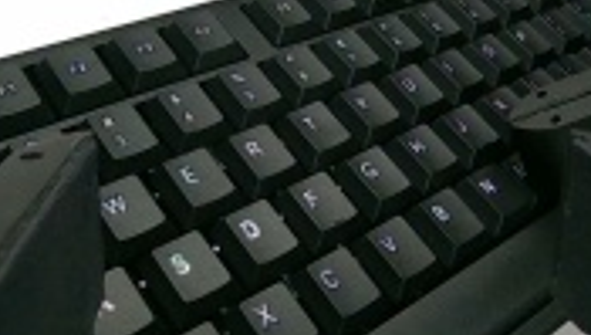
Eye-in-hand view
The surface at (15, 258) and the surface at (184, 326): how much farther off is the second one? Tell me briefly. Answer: by 81 mm
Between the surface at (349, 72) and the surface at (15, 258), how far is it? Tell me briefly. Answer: Close to 149 mm.
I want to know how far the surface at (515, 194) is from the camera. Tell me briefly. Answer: Close to 198 mm.
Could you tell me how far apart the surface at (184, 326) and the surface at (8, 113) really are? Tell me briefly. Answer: About 64 mm, straight-line.
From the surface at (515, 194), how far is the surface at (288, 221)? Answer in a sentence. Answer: It's about 64 mm.
